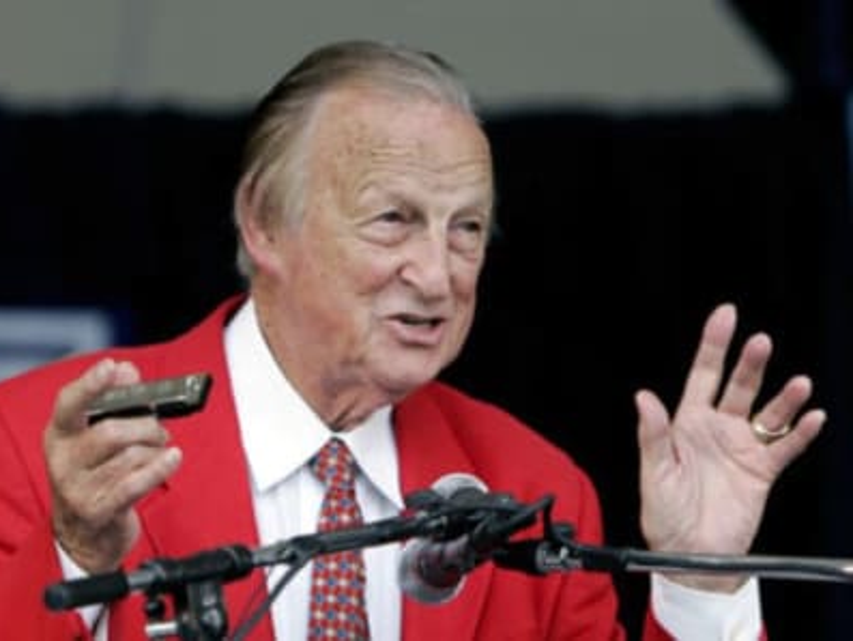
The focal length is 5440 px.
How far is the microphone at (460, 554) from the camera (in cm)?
575.8
